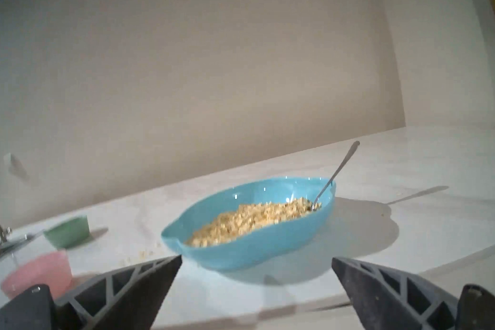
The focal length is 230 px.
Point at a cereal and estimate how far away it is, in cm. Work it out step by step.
Location: (230, 225)
Edge pixels: (188, 239), (305, 198)
Size in the image = √((305 - 188)² + (239 - 198)²) = 124 px
Actual size ≈ 18.5 cm
Depth = focal length × actual size / size in the image = 230 × 18.5 / 124 = 34.3 cm
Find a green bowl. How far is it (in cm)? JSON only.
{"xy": [69, 233], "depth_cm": 51.1}
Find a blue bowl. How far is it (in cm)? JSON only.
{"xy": [270, 241], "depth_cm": 24.4}
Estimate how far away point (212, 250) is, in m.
0.233
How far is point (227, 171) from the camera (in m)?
0.956
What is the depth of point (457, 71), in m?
0.690
